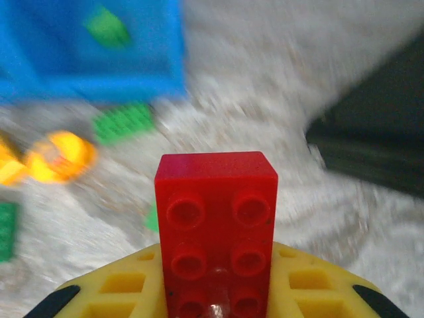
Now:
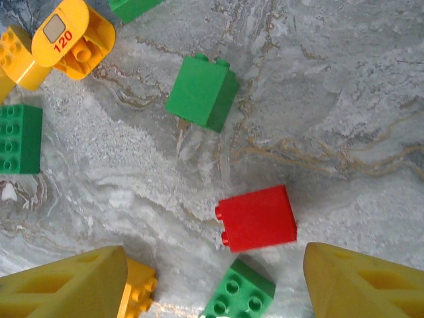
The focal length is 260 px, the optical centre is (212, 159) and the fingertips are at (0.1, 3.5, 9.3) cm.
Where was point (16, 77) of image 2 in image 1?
out of view
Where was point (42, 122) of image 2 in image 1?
[19, 214]
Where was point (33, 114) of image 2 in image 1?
[15, 209]
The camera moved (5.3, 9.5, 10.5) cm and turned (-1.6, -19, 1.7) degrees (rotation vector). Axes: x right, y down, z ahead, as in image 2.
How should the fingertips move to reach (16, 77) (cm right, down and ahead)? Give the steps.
Same point in image 1: out of view, so can't triangulate
Depth by eye ≈ 23.8 cm
Right of the camera ≈ -18.2 cm
Down from the camera ≈ -7.6 cm
Offset = (right, down, depth) - fingertips = (-18.2, -7.6, 23.8) - (0.1, 3.5, 9.3) = (-18.3, -11.1, 14.5) cm
Between the fingers? no
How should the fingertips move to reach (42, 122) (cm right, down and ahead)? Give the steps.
Same point in image 1: (19, 214)
Lens distortion: small
Without the rotation = (19, 214) rotated by (1.6, 19, -1.7) degrees = (131, 202)
Parallax in x = 131 - 42 = 89 px
Pixels from centre = 131 - 212 = -81 px
Depth = (focal length * move right - pixels from centre * move ahead) / parallax = (260 * 5.3 - (-81) * 10.5) / 89 = (1378 - (-850.5)) / 89 = 2228.5 / 89 = 25.0 cm
Right of the camera ≈ -16.6 cm
Down from the camera ≈ -3.6 cm
Offset = (right, down, depth) - fingertips = (-16.6, -3.6, 25.0) - (0.1, 3.5, 9.3) = (-16.7, -7.1, 15.7) cm
Between the fingers? no
